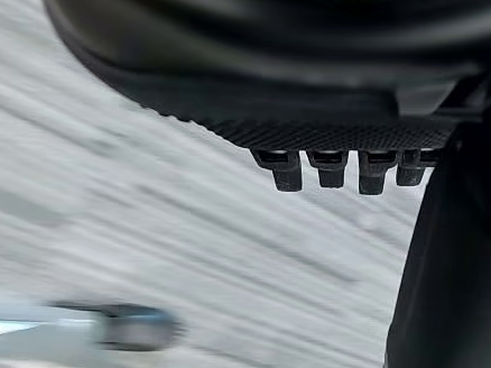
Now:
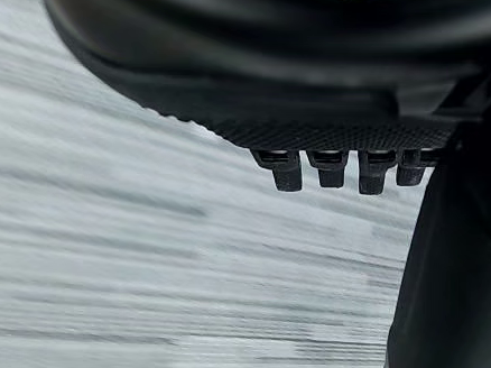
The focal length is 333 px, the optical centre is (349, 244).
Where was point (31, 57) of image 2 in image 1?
hidden
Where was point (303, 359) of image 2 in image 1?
out of view
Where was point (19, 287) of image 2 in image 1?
[213, 325]
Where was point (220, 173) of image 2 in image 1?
[355, 263]
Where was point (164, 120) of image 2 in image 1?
[331, 220]
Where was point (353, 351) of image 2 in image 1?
out of view
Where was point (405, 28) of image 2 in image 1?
on the gripper
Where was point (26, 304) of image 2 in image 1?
[214, 339]
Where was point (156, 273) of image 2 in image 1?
[299, 332]
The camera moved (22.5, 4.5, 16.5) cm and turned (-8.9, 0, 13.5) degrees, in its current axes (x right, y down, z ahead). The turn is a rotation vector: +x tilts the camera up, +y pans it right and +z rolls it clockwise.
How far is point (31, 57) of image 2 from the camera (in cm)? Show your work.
In image 1: hidden, so can't triangulate
Estimated depth ≈ 44.2 cm
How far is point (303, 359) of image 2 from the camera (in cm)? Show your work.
In image 1: out of view, so can't triangulate
Estimated depth ≈ 61.4 cm
